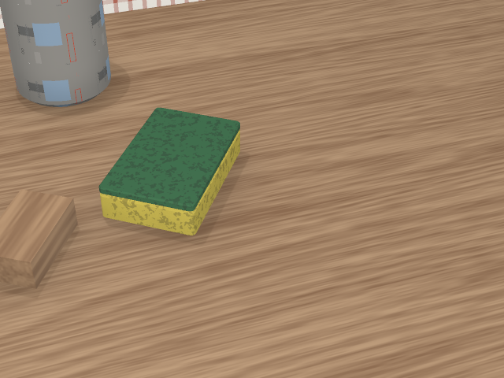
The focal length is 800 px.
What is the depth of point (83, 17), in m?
0.67
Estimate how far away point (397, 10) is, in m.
0.86
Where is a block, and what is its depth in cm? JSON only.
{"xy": [34, 235], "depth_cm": 54.1}
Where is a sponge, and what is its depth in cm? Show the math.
Pixel: (171, 171)
Edges: (119, 158), (223, 180)
Size in the image = √((223 − 119)² + (180 − 158)²) = 106 px
Actual size ≈ 8.0 cm
Distance from the camera = focal length × actual size / size in the image = 800 × 8.0 / 106 = 60.4 cm
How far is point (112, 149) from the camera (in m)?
0.66
